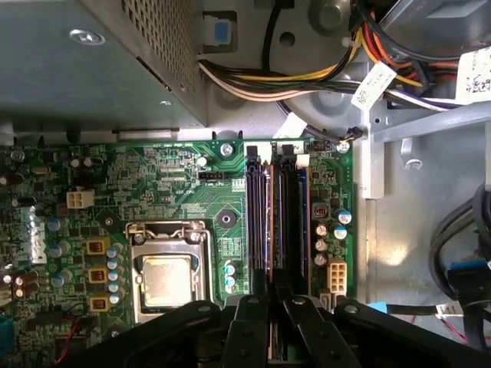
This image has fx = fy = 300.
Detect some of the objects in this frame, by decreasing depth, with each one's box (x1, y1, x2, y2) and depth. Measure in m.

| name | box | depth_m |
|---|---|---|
| black cable | [262, 0, 282, 71] | 0.194 |
| black cable | [277, 100, 292, 116] | 0.193 |
| black cable | [304, 124, 341, 143] | 0.188 |
| green motherboard | [0, 140, 354, 368] | 0.186 |
| black cable | [387, 304, 437, 316] | 0.185 |
| multicolored wire bundle | [199, 0, 460, 113] | 0.183 |
| black cable | [431, 67, 457, 75] | 0.182 |
| black cable | [321, 32, 356, 81] | 0.177 |
| black cable | [463, 304, 487, 351] | 0.172 |
| black cable | [355, 0, 460, 62] | 0.123 |

